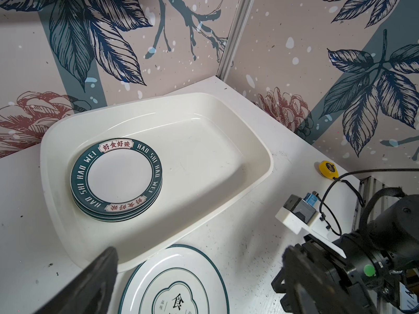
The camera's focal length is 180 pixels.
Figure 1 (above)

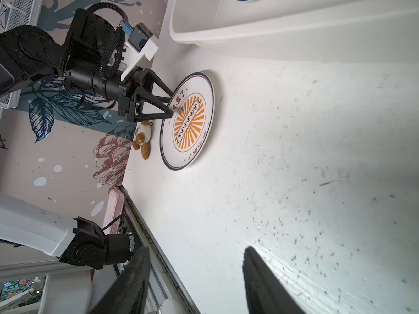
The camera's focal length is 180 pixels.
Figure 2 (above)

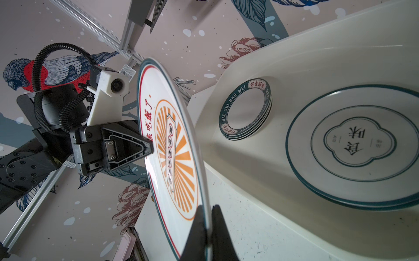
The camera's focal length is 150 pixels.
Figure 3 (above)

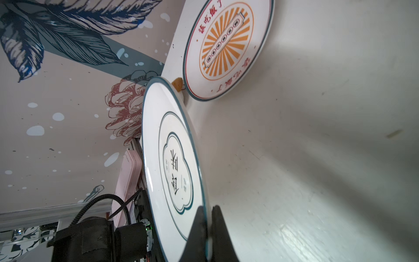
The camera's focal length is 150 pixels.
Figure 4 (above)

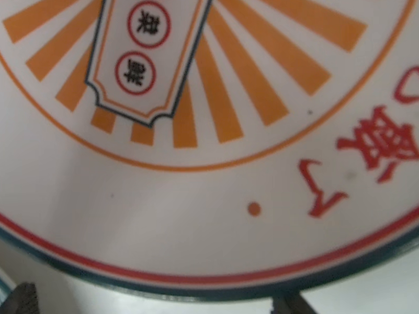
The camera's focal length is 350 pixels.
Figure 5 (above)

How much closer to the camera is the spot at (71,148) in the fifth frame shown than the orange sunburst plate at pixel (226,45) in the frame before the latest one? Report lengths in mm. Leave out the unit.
123
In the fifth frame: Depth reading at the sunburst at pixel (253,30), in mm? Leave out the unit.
85
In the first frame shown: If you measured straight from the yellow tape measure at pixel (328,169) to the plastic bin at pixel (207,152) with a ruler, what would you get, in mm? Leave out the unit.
412
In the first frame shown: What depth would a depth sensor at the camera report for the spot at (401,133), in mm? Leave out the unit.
587
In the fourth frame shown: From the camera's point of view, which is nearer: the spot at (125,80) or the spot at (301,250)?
spot at (301,250)
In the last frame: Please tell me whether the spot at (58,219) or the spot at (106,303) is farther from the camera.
spot at (106,303)
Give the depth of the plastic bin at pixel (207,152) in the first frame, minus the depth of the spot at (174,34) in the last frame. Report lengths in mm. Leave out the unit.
442
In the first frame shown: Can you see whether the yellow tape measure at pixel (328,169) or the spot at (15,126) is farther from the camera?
yellow tape measure at pixel (328,169)
